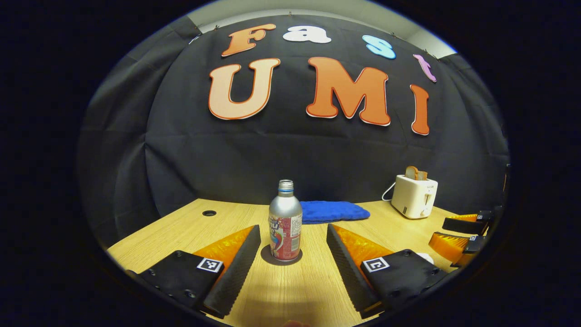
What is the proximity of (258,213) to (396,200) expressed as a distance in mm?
470

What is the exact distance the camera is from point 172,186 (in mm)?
416

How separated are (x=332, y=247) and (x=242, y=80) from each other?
0.509m

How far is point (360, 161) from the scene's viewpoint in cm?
44.2

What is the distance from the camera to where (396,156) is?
1.462ft

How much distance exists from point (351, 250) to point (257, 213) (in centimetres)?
35.9

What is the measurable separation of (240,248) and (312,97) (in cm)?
43.4

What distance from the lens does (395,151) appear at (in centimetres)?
44.0

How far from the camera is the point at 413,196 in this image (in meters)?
0.302

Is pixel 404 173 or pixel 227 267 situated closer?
pixel 227 267

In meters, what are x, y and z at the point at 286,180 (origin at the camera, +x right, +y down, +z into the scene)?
(-0.006, 0.024, 0.210)

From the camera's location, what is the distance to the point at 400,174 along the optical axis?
0.470 meters

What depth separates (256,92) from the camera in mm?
375

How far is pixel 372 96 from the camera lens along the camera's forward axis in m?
0.380

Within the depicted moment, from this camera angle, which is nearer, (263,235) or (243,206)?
(263,235)

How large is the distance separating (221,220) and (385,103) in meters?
0.674

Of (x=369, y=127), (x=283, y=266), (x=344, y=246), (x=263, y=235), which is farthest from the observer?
(x=369, y=127)

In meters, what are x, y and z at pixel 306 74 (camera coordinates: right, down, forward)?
(0.048, -0.321, 0.363)

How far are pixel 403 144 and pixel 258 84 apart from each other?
22.47 inches

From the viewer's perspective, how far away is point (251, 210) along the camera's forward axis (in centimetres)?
42.5

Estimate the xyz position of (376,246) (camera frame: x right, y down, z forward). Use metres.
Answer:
(0.071, 0.075, 0.087)

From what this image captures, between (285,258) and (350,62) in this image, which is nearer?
(285,258)

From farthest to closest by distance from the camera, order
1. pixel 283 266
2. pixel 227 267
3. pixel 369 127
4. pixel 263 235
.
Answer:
pixel 369 127
pixel 263 235
pixel 283 266
pixel 227 267
